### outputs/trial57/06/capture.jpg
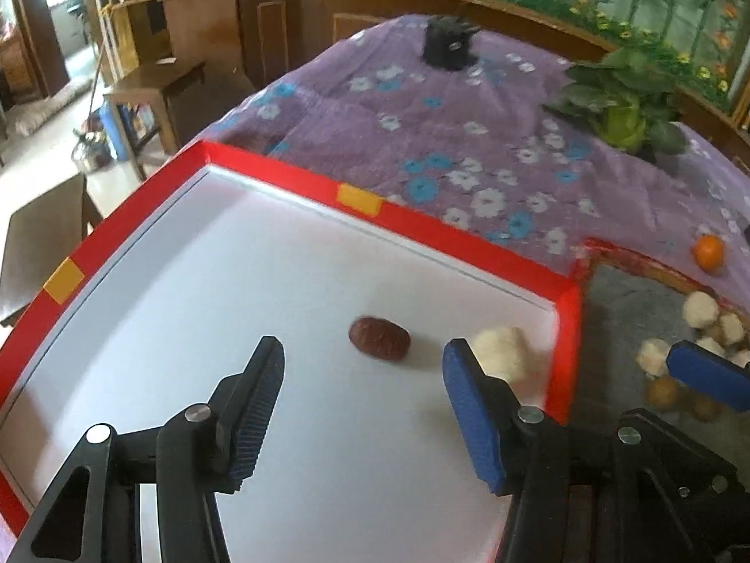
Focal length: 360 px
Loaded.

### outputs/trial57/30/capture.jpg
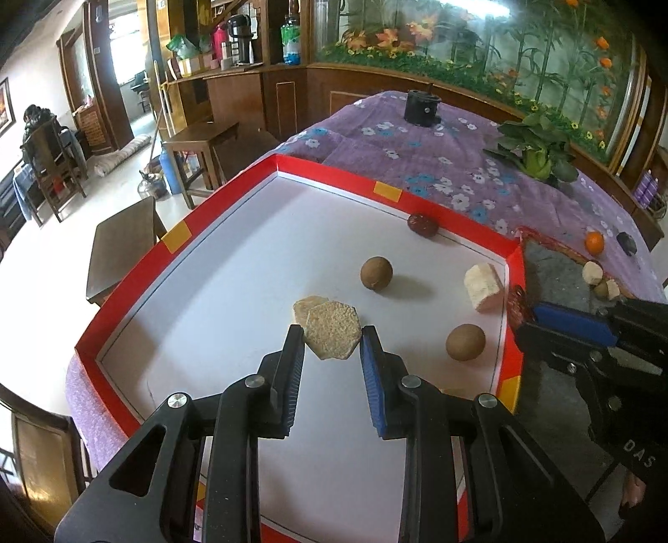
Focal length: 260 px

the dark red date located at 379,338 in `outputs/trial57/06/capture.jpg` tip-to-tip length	30 millimetres.
